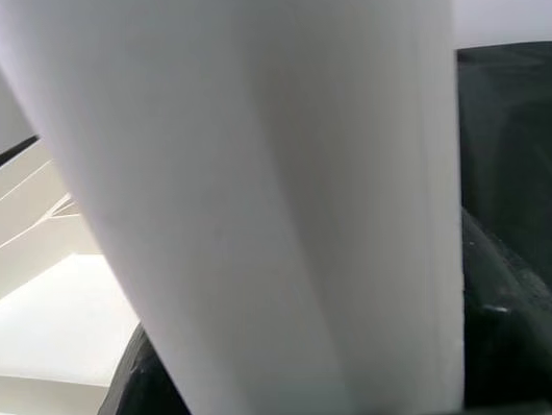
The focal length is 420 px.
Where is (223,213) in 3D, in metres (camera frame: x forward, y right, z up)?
(0.051, -0.006, -0.001)

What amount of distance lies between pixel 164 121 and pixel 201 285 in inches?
0.88

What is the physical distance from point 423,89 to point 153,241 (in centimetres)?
3.8

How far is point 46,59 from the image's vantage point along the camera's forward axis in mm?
44

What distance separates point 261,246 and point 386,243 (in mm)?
16

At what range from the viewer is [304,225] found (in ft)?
0.17

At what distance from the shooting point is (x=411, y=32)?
46 mm

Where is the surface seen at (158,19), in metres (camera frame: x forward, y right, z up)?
(0.041, -0.012, 0.019)

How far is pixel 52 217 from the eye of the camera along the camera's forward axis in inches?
11.42

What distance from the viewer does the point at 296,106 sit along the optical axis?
4.6 centimetres

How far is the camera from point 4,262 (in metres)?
0.27

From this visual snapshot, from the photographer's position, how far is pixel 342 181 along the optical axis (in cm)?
5.0

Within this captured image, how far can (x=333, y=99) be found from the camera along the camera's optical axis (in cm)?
4.6

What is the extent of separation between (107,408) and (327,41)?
6.0cm

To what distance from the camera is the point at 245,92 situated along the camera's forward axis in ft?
0.15

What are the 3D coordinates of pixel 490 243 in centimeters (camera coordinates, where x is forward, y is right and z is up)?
(7.1, 3.6, -0.6)

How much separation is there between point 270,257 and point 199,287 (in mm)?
11

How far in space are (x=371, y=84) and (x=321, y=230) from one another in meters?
0.02
